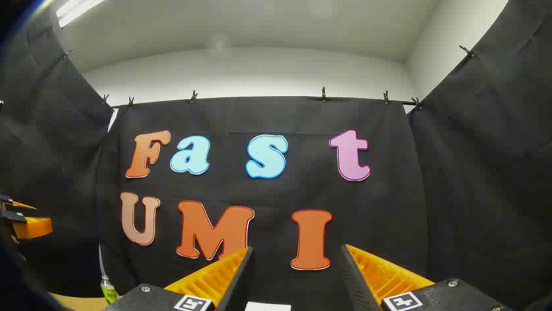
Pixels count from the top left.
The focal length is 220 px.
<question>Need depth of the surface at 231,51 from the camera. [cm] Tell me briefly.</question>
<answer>Approximately 206 cm.</answer>
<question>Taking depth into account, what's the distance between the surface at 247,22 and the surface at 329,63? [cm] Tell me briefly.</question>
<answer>About 101 cm apart.</answer>
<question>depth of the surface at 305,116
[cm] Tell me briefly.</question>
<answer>Estimated at 102 cm.</answer>
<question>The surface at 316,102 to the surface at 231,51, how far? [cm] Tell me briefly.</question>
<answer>Close to 159 cm.</answer>
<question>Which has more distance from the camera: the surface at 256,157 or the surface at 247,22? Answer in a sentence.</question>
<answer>I think the surface at 247,22.</answer>
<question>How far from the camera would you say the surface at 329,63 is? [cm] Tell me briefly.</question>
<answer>Roughly 199 cm from the viewpoint.</answer>
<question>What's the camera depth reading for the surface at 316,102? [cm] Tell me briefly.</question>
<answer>106 cm, roughly.</answer>
